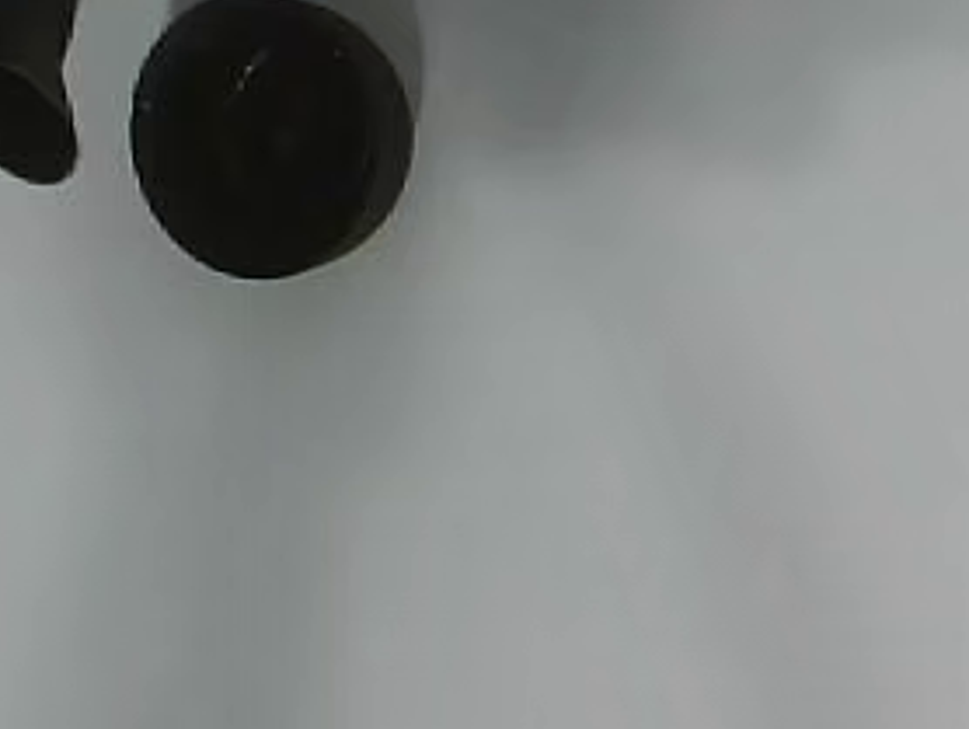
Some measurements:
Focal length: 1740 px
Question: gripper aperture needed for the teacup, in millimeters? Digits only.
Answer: 49

